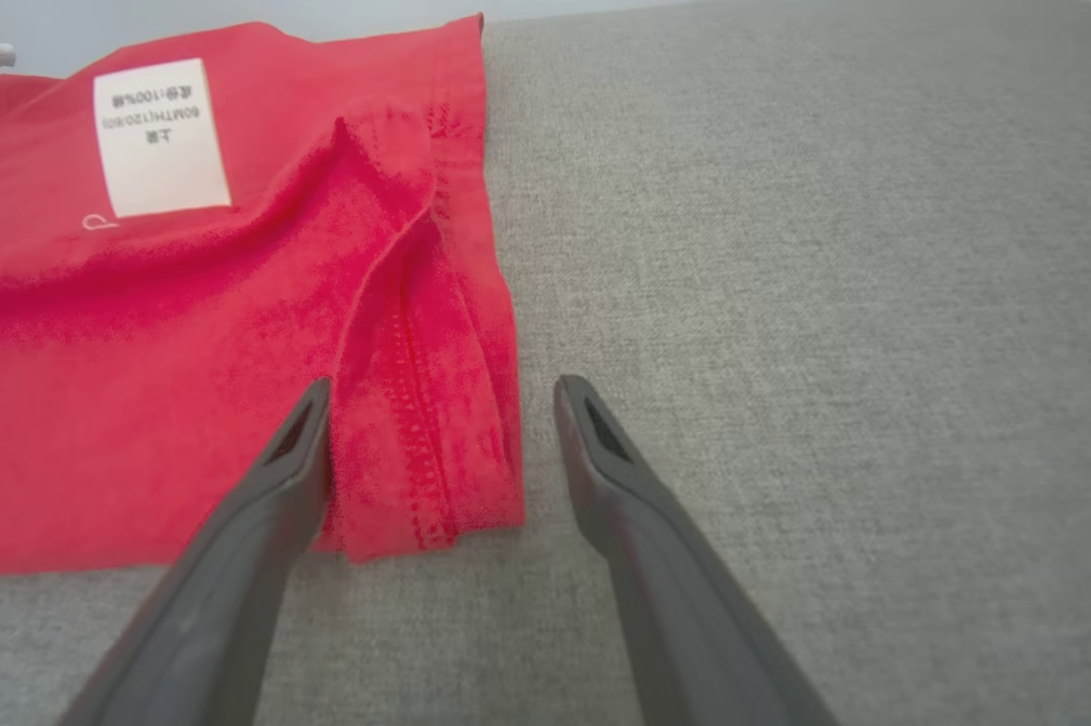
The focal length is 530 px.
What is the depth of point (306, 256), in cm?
12.5
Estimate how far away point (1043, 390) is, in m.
0.105
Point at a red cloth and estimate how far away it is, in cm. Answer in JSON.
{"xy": [47, 373], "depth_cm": 11.9}
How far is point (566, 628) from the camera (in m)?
0.087
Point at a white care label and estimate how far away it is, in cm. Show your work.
Pixel: (151, 106)
Opposite edges: (144, 67), (171, 211)
Span in the image = √((171 - 144)² + (211 - 67)²) = 147 px
Physical span ≈ 3.1 cm
Depth = focal length · physical span / span in the image = 530 · 3.1 / 147 = 11.2 cm
